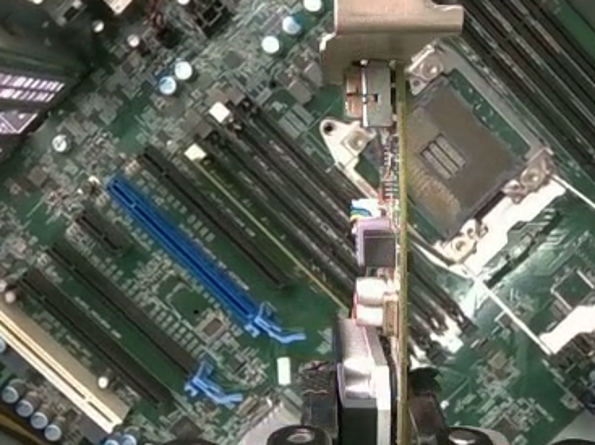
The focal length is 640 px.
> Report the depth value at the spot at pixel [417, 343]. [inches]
Somewhere near 12.0 in.
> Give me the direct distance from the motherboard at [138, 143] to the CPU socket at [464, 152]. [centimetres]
The distance is about 15.1 cm.
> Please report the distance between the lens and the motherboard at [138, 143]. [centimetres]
The depth is 29.8 cm.
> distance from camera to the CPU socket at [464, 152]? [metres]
Approximately 0.294 m.
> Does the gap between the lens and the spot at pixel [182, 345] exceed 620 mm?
No.
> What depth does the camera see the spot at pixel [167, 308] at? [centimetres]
I'd say 31.0 cm.
